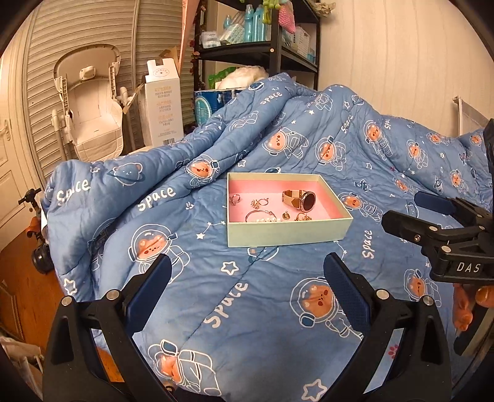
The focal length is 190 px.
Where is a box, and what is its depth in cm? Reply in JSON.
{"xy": [286, 236], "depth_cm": 27.2}
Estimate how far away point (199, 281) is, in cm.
21.5
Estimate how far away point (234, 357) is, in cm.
13.9
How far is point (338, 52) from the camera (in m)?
0.972
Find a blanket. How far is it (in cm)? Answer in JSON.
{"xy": [234, 297], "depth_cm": 20.5}
